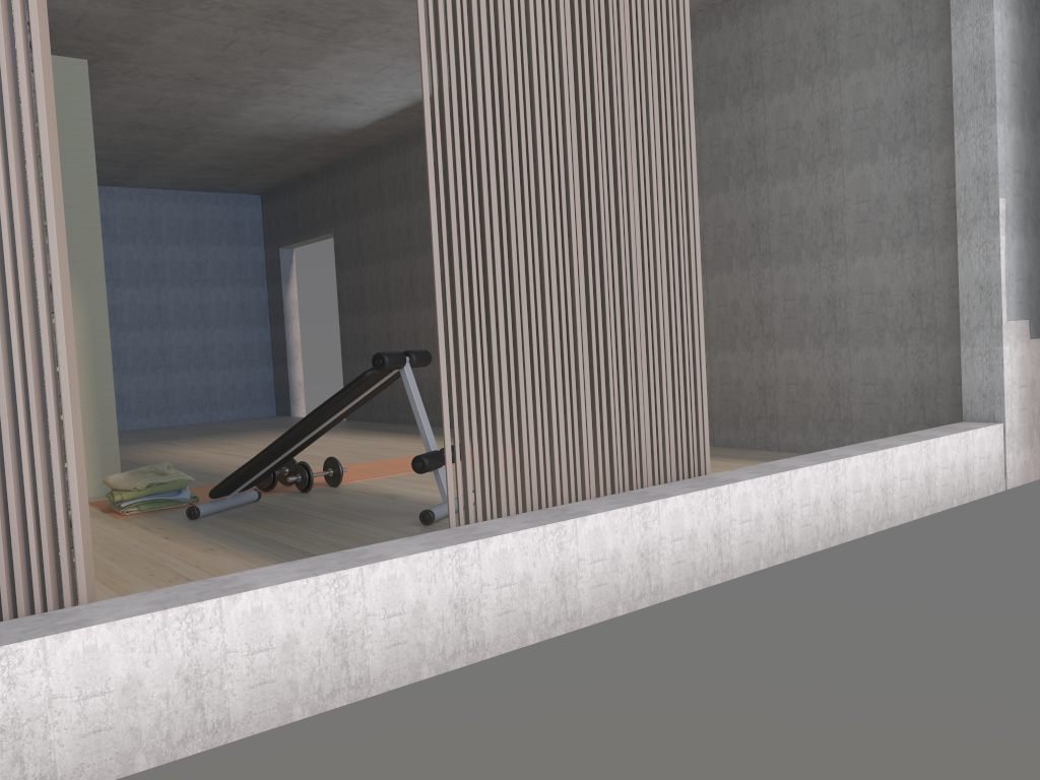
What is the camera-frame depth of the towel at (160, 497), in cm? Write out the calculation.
Edge pixels: (111, 505), (189, 492)
True span across the view ≈ 41.7 cm
Apparent span = √((189 - 111)² + (505 - 492)²) = 79 px
Focal length ≈ 900 px
Distance = focal length · true span / apparent span = 900 · 41.7 / 79 = 475.1 cm
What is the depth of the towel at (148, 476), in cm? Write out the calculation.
Edge pixels: (105, 484), (181, 470)
True span across the view ≈ 40.5 cm
Apparent span = √((181 - 105)² + (484 - 470)²) = 77 px
Distance = focal length · true span / apparent span = 900 · 40.5 / 77 = 473.4 cm
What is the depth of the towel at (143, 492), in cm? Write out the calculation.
Edge pixels: (107, 496), (187, 485)
True span across the view ≈ 42.4 cm
Apparent span = √((187 - 107)² + (496 - 485)²) = 81 px
Distance = focal length · true span / apparent span = 900 · 42.4 / 81 = 471.1 cm
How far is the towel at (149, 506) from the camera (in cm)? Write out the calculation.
Edge pixels: (115, 510), (197, 498)
True span across the view ≈ 43.7 cm
Apparent span = √((197 - 115)² + (510 - 498)²) = 83 px
Distance = focal length · true span / apparent span = 900 · 43.7 / 83 = 473.9 cm
